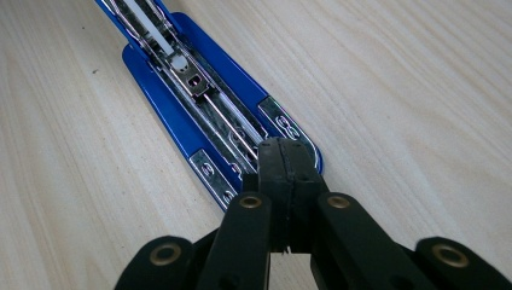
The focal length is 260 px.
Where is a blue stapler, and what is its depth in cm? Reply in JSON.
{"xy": [217, 111], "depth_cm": 14.5}
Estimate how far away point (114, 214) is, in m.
0.141
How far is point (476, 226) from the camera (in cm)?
12.7
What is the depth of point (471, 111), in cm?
14.2
